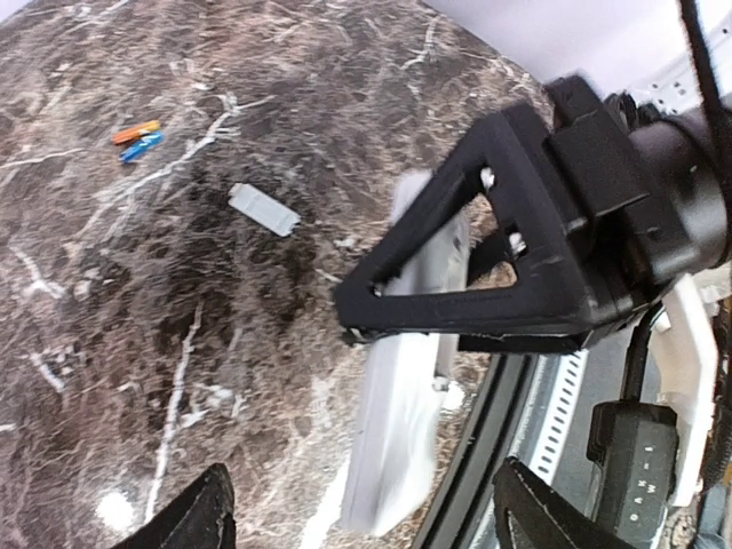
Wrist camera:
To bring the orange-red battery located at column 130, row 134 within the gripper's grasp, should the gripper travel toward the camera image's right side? no
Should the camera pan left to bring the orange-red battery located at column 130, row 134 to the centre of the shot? yes
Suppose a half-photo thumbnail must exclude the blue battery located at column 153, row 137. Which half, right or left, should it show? right
